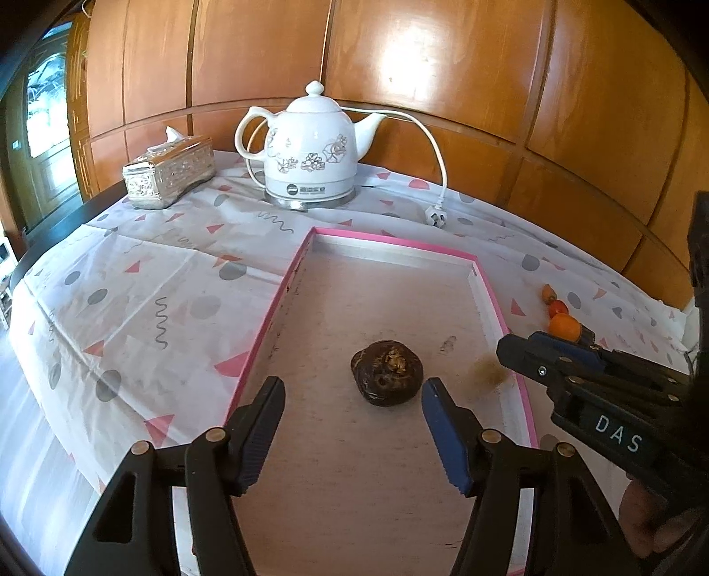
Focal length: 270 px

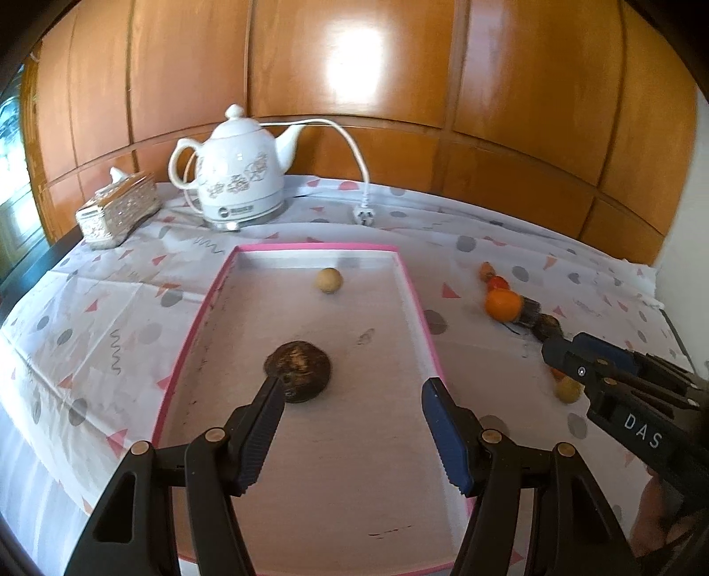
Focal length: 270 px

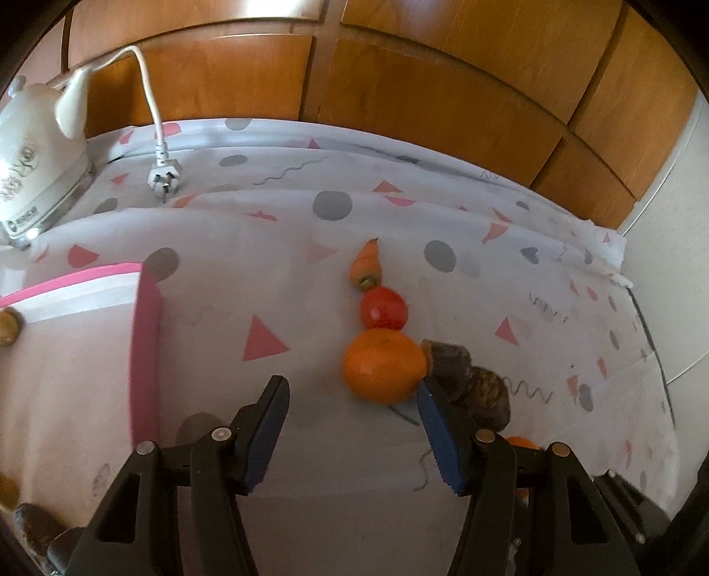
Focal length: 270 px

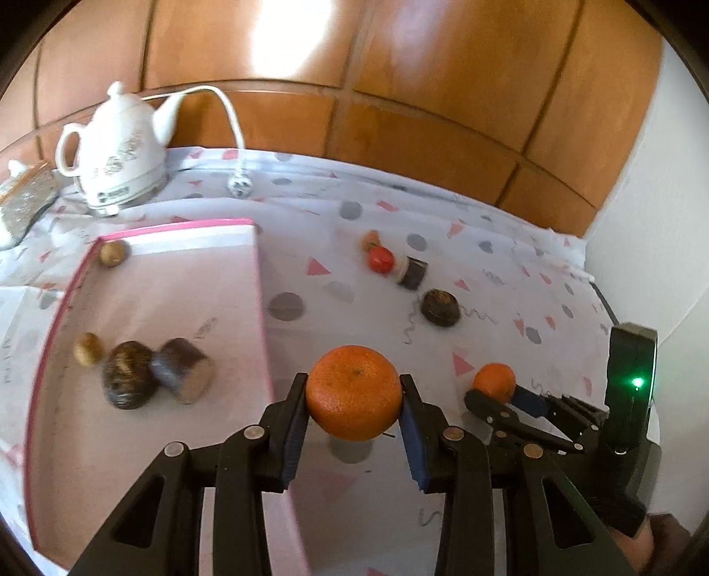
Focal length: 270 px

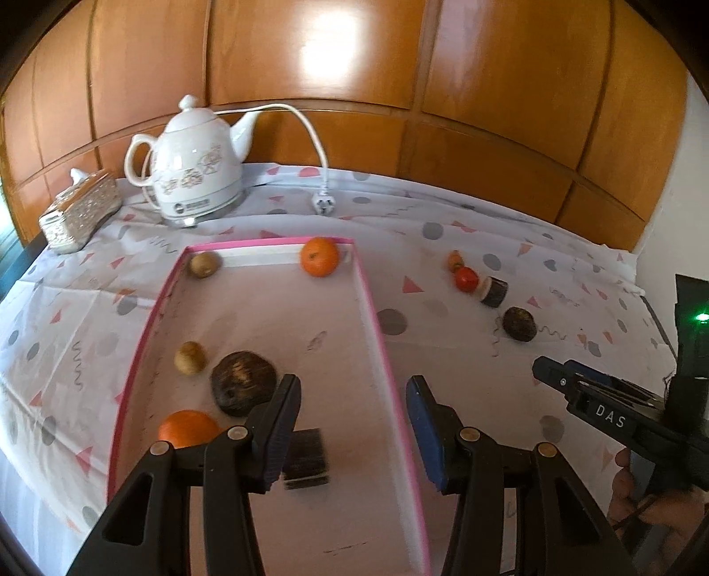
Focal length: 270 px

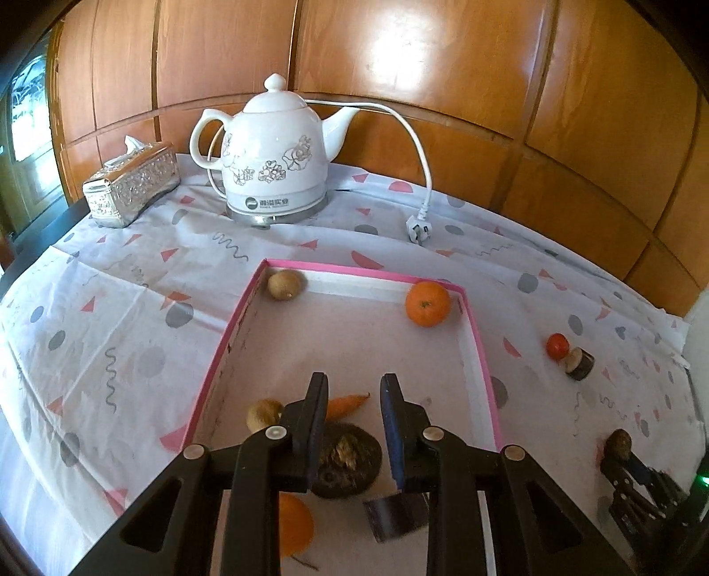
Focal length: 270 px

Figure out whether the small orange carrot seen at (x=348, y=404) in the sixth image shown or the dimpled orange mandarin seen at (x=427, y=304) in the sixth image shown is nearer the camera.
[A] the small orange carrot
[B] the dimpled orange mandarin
A
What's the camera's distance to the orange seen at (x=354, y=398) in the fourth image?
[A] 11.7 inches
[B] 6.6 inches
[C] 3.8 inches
C
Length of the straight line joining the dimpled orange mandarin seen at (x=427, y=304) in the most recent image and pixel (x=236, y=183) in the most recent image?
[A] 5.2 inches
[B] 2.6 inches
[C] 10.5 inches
C
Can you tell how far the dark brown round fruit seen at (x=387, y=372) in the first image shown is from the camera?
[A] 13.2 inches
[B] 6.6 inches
B
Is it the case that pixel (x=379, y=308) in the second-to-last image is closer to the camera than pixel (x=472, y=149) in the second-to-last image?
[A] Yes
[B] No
A
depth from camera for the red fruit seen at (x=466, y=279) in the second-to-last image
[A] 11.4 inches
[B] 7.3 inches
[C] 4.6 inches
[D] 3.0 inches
A
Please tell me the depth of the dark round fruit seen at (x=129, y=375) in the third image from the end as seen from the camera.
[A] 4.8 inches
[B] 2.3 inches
A
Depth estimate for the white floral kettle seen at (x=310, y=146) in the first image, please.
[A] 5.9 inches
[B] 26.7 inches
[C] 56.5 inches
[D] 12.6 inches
D
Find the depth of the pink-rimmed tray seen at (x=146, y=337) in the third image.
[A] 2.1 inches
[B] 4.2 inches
B
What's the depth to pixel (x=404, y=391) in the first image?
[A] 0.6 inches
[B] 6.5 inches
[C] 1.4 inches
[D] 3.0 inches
B
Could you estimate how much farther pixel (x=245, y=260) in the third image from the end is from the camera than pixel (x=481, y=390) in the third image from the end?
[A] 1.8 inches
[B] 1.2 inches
A
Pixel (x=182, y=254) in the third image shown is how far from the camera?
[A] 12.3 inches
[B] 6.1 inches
B
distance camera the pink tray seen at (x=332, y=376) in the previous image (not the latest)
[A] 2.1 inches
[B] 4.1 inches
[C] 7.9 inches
C
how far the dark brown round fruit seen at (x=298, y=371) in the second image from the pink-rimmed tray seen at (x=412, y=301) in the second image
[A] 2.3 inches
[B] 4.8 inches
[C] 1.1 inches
B
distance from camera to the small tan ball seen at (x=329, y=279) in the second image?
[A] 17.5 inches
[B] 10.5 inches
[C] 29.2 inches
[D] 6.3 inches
B
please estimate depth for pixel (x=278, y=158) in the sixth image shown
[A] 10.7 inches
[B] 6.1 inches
A
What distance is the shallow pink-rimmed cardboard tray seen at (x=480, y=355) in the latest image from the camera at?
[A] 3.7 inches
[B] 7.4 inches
B
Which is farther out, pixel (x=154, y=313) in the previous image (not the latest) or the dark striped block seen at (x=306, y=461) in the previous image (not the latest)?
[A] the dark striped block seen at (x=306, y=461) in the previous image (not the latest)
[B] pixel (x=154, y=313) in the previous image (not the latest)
B
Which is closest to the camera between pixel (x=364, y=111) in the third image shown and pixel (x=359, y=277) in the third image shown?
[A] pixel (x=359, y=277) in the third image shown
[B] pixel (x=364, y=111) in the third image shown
A
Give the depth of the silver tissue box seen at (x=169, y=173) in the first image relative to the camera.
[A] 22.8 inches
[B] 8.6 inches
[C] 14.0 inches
C
